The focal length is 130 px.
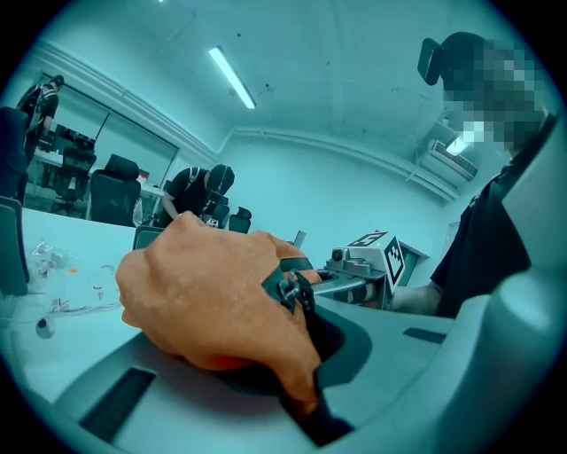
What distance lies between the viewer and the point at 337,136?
1977mm

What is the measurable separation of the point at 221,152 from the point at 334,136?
2625 millimetres

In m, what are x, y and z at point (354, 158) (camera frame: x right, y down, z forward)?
(1.293, -1.247, 2.108)

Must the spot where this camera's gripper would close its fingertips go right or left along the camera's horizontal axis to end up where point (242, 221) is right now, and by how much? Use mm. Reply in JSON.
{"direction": "left", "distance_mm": 676}

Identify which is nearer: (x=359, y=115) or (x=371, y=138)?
(x=359, y=115)

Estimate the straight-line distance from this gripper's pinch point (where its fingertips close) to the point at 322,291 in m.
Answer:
0.03

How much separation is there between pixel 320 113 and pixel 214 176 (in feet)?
7.77

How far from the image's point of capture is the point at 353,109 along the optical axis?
1.61m

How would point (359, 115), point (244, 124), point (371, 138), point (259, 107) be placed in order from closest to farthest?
point (359, 115)
point (371, 138)
point (259, 107)
point (244, 124)

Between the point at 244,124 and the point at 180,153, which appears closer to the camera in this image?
the point at 180,153

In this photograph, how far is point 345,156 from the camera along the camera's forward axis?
2.16 metres

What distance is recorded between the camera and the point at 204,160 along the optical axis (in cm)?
292.4

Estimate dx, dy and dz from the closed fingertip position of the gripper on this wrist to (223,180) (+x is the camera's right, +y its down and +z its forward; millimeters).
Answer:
(-407, -364, 715)

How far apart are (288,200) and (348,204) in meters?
1.03

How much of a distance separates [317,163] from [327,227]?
46.80 inches

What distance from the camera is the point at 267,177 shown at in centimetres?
252.0

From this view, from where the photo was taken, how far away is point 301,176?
7.672ft

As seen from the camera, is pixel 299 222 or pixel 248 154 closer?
pixel 299 222

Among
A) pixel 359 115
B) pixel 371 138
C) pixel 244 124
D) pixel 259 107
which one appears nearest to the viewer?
pixel 359 115

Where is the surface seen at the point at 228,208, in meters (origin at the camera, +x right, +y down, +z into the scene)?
(-1.149, -0.376, 2.650)

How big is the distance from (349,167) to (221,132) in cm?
296.3

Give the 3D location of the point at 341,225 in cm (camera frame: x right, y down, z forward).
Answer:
(93.6, -2.0, 206.0)

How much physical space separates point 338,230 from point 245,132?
9.756 ft

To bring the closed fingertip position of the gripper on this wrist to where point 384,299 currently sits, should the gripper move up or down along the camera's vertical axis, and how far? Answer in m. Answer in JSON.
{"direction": "down", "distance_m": 0.039}

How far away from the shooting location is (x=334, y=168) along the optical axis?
2.19m

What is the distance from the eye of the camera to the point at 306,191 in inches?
89.74

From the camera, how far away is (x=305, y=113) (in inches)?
81.89
